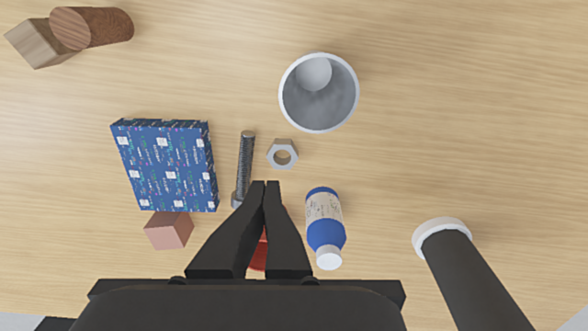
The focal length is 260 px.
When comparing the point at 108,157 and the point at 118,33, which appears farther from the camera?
the point at 108,157

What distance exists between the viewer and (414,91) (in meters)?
0.322

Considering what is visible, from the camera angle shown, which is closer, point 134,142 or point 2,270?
point 134,142

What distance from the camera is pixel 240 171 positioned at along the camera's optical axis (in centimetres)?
36.0

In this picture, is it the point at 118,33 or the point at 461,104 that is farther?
the point at 461,104

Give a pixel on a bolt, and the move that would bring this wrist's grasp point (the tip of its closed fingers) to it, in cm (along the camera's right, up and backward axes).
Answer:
[243,167], offset (-5.6, 1.0, -23.7)

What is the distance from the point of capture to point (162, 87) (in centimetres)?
32.6

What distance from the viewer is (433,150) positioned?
1.194 feet

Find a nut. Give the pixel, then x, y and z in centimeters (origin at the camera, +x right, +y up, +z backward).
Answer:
[282, 161], at (-1.6, 0.6, -36.7)

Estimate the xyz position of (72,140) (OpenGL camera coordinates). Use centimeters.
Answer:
(-31.3, 3.6, -36.6)

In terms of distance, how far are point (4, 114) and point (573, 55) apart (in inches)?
28.13

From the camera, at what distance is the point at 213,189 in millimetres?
381

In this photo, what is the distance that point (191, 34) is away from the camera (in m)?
0.294

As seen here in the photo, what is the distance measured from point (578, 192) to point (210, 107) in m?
0.558

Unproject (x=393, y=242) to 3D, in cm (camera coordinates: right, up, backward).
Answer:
(17.6, -13.6, -45.8)

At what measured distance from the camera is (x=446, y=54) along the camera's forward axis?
0.984 ft

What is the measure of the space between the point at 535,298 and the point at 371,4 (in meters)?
0.661

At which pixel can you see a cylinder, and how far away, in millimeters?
(90, 26), 230 millimeters

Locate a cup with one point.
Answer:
(319, 92)

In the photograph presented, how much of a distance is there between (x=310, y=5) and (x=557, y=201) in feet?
1.551

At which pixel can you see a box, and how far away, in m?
(168, 163), 0.349 m

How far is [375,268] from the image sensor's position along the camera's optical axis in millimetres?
496

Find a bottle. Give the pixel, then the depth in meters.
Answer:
(324, 226), 0.327 meters
